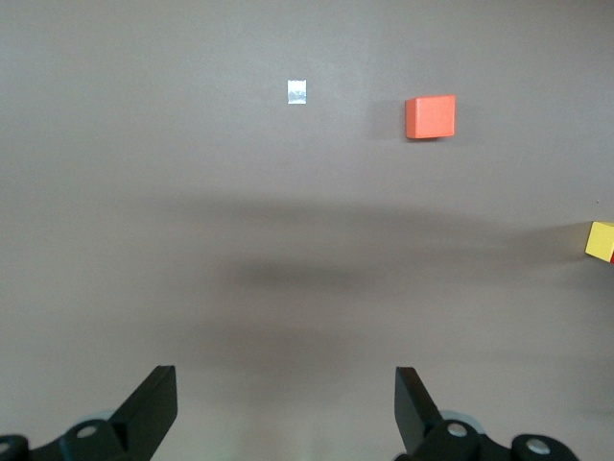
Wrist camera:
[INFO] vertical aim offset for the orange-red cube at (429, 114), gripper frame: up 18.5cm
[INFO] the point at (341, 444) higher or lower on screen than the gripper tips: lower
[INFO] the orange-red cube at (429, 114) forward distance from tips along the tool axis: 31.7cm
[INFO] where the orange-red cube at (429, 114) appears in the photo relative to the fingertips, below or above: above
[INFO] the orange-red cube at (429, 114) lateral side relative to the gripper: right
